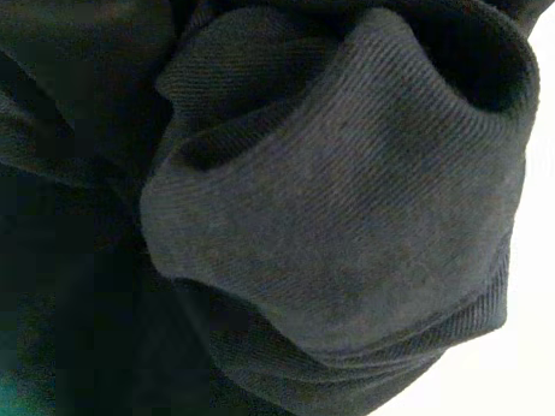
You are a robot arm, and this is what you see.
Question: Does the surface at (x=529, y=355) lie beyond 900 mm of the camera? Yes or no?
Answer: no

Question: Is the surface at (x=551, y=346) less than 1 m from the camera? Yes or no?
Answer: yes

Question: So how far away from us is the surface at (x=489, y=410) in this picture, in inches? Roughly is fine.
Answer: approximately 18 in

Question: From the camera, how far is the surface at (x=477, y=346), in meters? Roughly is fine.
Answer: approximately 0.47 m

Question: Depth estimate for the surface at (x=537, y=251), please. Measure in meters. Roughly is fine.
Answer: approximately 0.47 m

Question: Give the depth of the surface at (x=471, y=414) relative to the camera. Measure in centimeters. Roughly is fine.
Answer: approximately 46 cm

